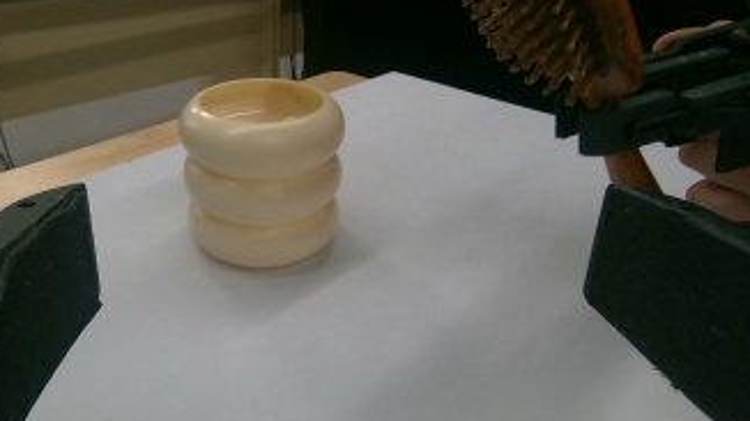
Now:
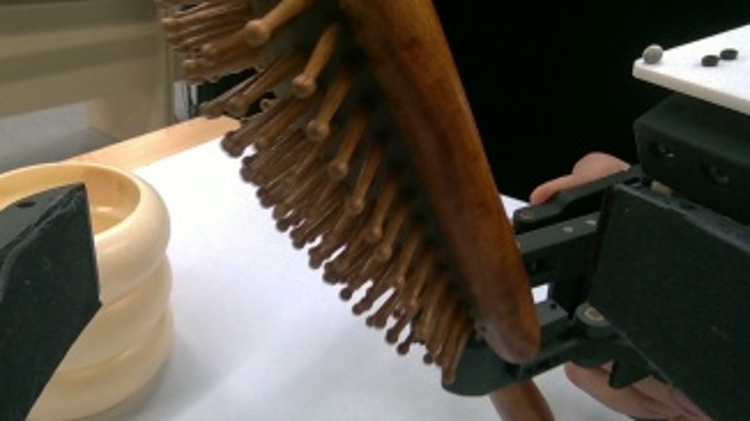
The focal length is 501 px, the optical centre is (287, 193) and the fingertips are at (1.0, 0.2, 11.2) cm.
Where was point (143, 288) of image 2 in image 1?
[321, 171]
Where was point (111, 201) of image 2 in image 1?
[287, 110]
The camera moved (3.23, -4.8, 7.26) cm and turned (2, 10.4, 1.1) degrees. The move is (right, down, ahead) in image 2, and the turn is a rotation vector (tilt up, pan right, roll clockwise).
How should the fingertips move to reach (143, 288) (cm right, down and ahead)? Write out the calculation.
Same point in image 1: (321, 171)
Lens distortion: small
With the camera's turn undone = (321, 171) rotated by (-2, -10.4, -1.1) degrees = (230, 189)
Parallax in y = 189 - 288 = -99 px
Pixels from centre = 189 - 193 = -4 px
Depth = (focal length * move down - pixels from centre * move ahead) / parallax = (501 * (-4.8) - (-4) * 7.26) / (-99) = (-2404.8 - (-29.04)) / (-99) = -2375.76 / (-99) = 24.0 cm
Right of the camera = (x - centre x) * depth / focal length = (143 - 287) * 24.0 / 501 = -6.9 cm
Down from the camera = (y - centre y) * depth / focal length = (288 - 193) * 24.0 / 501 = 4.6 cm
Offset = (right, down, depth) - fingertips = (-6.9, 4.6, 24.0) - (1.0, 0.2, 11.2) = (-7.9, 4.4, 12.8) cm
Between the fingers? no
